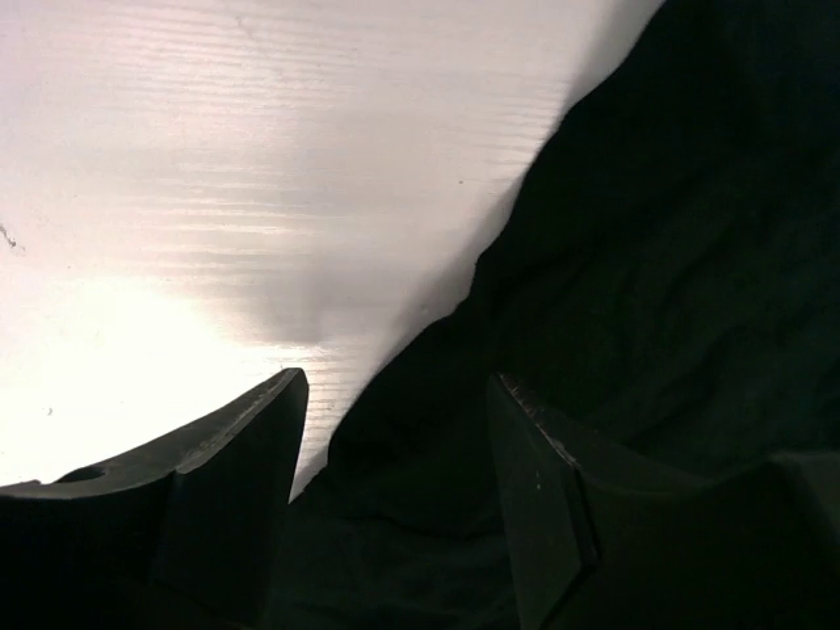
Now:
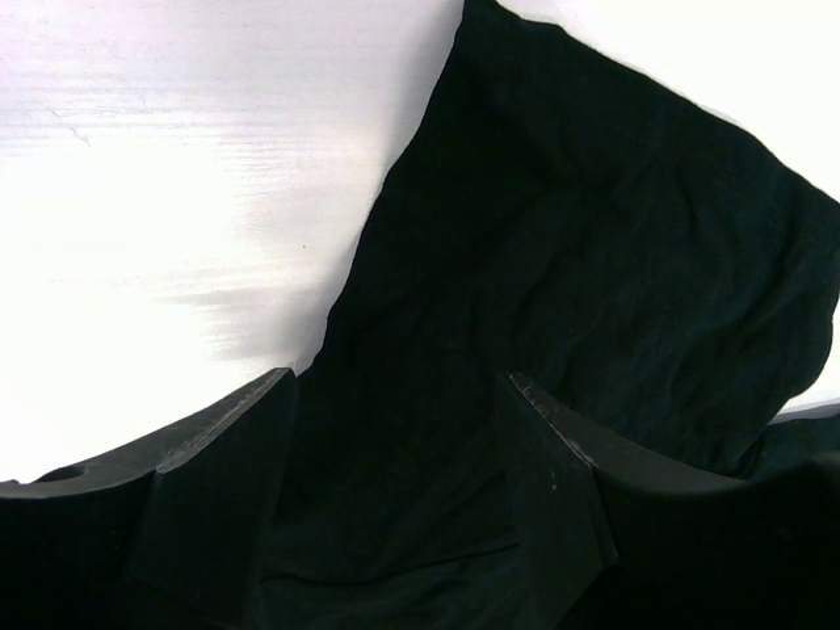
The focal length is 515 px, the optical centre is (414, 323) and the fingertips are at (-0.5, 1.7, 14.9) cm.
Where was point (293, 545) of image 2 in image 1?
[395, 490]
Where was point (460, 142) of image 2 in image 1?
[659, 85]
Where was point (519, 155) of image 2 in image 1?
[721, 109]
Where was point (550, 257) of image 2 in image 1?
[725, 230]
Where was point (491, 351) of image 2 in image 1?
[636, 324]
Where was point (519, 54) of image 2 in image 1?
out of view
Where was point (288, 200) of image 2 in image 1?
[448, 127]
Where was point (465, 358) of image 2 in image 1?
[607, 328]
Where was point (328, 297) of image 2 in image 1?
[480, 241]
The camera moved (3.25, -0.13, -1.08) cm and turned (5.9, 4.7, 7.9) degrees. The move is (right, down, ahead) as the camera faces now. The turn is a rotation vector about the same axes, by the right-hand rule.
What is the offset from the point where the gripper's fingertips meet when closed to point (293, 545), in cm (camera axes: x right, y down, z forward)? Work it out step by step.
Same point in image 1: (395, 490)
Lens distortion: small
With the camera's turn undone = (395, 490) rotated by (-5.9, -4.7, -7.9) degrees = (379, 556)
Parallax in x = 379 − 293 = 86 px
Pixels from centre = 379 − 414 = -35 px
Depth = (focal length × move right − pixels from centre × move ahead) ÷ parallax = (515 × 3.25 − (-35) × (-1.08)) ÷ 86 = (1673.75 − 37.8) ÷ 86 = 1635.95 ÷ 86 = 19.0 cm
Right of the camera = (x − centre x) × depth ÷ focal length = (293 − 414) × 19.0 ÷ 515 = -4.5 cm
Down from the camera = (y − centre y) × depth ÷ focal length = (545 − 323) × 19.0 ÷ 515 = 8.2 cm
Offset = (right, down, depth) − fingertips = (-4.5, 8.2, 19.0) − (-0.5, 1.7, 14.9) = (-4.0, 6.5, 4.1) cm
If I closed now, would that point be between the fingertips? no
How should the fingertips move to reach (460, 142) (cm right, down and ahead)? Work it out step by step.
Same point in image 1: (659, 85)
Lens distortion: small
With the camera's turn undone = (659, 85) rotated by (-5.9, -4.7, -7.9) degrees = (572, 127)
Parallax in x = 572 − 460 = 112 px
Pixels from centre = 572 − 414 = 158 px
Depth = (focal length × move right − pixels from centre × move ahead) ÷ parallax = (515 × 3.25 − 158 × (-1.08)) ÷ 112 = (1673.75 − (-170.64)) ÷ 112 = 1844.39 ÷ 112 = 16.5 cm
Right of the camera = (x − centre x) × depth ÷ focal length = (460 − 414) × 16.5 ÷ 515 = 1.5 cm
Down from the camera = (y − centre y) × depth ÷ focal length = (142 − 323) × 16.5 ÷ 515 = -5.8 cm
Offset = (right, down, depth) − fingertips = (1.5, -5.8, 16.5) − (-0.5, 1.7, 14.9) = (2.0, -7.5, 1.6) cm
If I closed now, would that point be between the fingertips? no
